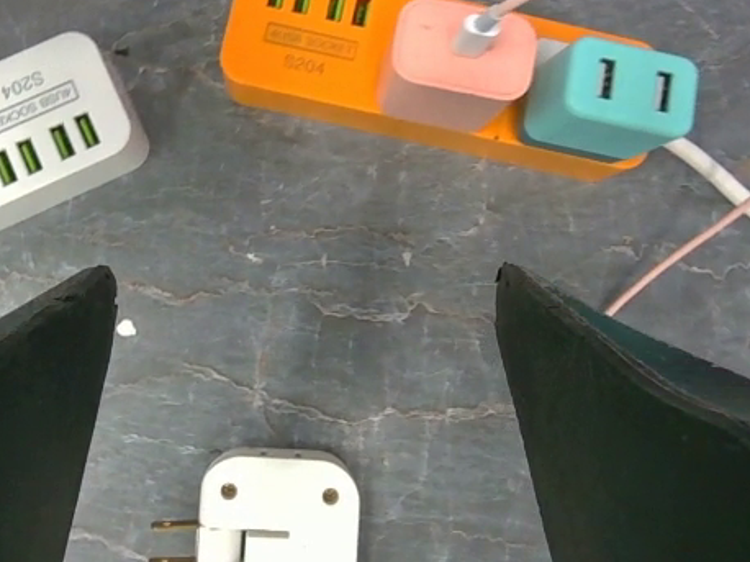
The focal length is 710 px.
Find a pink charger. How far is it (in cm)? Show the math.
Position in the image: (447, 61)
Edges: (389, 49), (529, 84)
Size in pixels = sqrt((529 - 389)^2 + (84 - 49)^2) = 144 px
Actual size: about 4.3 cm
Depth = focal length * actual size / size in pixels = 710 * 4.3 / 144 = 21.2 cm
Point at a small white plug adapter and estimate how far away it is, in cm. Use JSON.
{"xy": [277, 518], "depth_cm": 24.7}
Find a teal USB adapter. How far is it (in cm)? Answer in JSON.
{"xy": [611, 100], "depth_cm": 20.8}
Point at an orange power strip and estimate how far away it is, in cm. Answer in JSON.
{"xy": [307, 53], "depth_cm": 25.3}
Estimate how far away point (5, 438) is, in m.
0.096
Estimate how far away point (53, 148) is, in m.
0.246
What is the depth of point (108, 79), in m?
0.250
